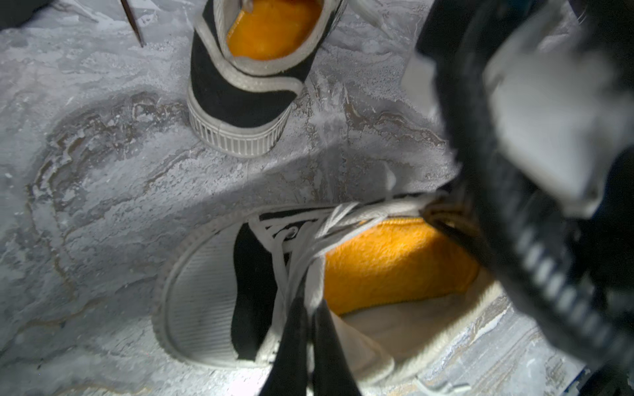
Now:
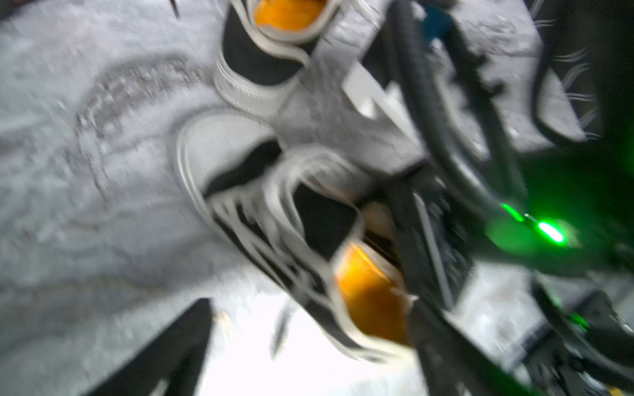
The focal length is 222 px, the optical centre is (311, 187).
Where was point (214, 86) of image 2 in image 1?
[192, 128]
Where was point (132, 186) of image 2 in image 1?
[104, 266]
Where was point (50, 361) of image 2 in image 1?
out of view
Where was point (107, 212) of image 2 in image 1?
[74, 302]
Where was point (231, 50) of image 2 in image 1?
[203, 92]
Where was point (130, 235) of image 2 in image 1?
[105, 327]
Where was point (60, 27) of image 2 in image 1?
[0, 79]
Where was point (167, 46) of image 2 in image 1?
[132, 83]
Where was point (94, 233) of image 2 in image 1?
[61, 331]
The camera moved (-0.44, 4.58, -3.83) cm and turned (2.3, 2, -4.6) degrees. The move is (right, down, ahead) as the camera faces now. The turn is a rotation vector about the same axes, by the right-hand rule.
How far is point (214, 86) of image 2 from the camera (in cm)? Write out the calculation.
Same point in image 1: (192, 128)
Lens distortion: small, but non-square pixels can throw off triangulation
Estimated depth ~ 22.4 cm
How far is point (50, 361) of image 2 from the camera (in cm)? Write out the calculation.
Same point in image 1: out of view, so can't triangulate
Estimated depth ~ 15.2 cm
